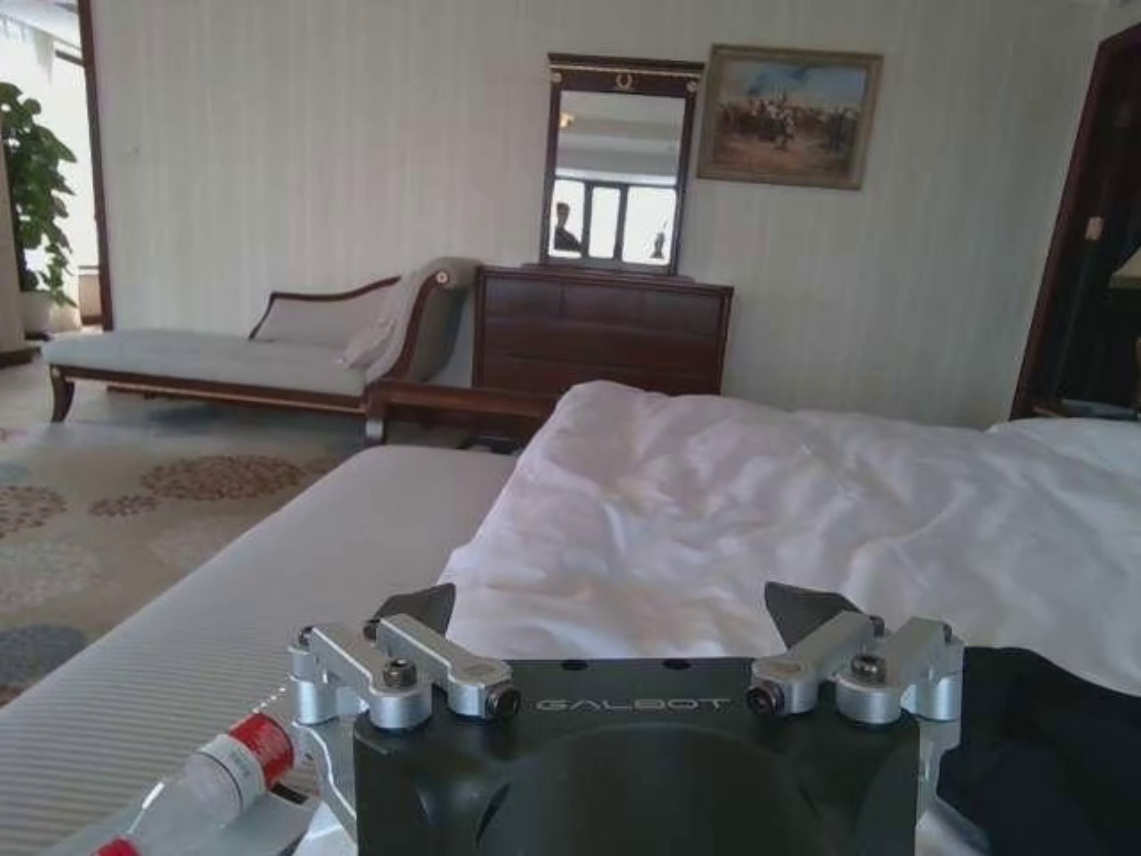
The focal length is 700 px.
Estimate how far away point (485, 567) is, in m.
0.639
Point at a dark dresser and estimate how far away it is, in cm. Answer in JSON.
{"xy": [557, 329], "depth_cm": 316.3}
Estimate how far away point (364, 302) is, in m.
3.554
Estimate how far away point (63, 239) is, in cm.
464.2
